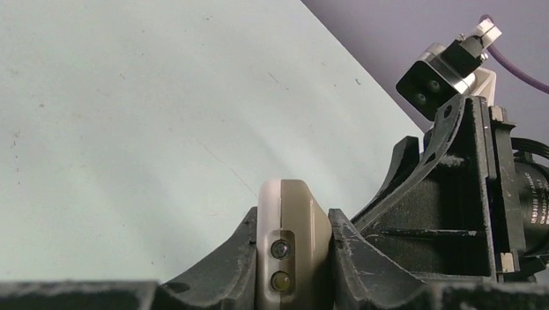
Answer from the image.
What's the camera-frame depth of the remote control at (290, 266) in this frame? 10.1 cm
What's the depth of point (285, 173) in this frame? 54.1 cm
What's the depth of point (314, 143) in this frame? 60.2 cm
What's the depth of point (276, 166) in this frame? 54.2 cm
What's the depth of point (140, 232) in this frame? 40.8 cm
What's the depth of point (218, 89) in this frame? 58.1 cm
